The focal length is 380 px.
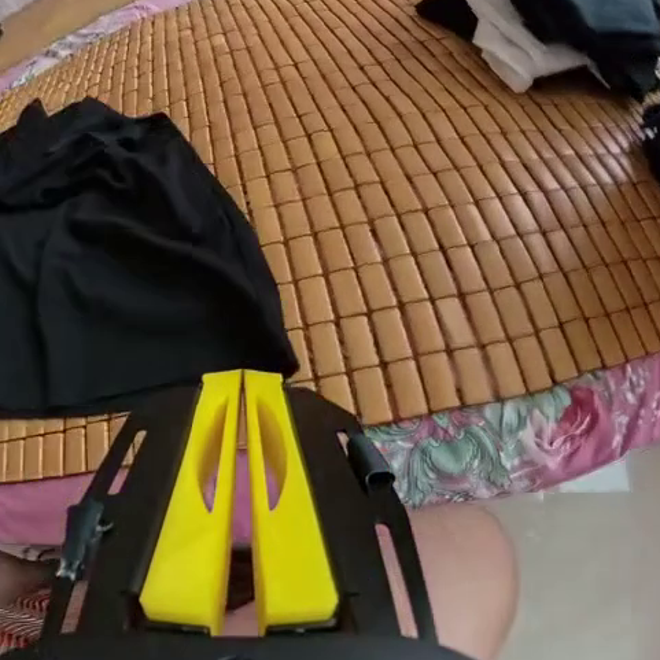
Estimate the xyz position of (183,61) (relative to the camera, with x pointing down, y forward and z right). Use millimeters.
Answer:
(-428, 493, -201)

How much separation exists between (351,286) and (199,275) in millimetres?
128

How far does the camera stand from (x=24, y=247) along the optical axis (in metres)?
0.361

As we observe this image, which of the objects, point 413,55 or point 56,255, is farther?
point 413,55

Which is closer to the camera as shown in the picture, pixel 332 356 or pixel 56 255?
pixel 332 356

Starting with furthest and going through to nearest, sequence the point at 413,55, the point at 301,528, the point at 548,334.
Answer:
1. the point at 413,55
2. the point at 548,334
3. the point at 301,528

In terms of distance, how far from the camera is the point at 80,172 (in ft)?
1.266

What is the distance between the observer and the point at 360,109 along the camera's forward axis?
395mm

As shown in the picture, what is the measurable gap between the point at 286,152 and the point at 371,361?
0.232 metres

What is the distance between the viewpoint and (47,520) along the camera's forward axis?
25.5 centimetres

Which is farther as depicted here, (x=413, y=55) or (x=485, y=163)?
(x=413, y=55)

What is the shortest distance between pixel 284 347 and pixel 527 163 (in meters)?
0.306

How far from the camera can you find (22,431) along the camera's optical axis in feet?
0.888

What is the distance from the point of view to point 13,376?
11.51 inches

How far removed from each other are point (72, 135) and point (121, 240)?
252mm

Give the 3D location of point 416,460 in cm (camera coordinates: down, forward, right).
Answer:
(9.1, 26.7, 6.5)

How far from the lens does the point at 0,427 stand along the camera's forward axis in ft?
0.895

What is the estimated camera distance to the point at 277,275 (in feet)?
1.041

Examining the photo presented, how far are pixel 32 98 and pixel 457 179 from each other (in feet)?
2.612

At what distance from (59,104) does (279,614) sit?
0.777 metres

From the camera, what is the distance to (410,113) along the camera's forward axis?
385 millimetres

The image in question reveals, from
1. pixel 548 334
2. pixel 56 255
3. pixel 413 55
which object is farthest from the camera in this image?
pixel 413 55

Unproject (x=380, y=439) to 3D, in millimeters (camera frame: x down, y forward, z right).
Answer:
(76, 268, 38)
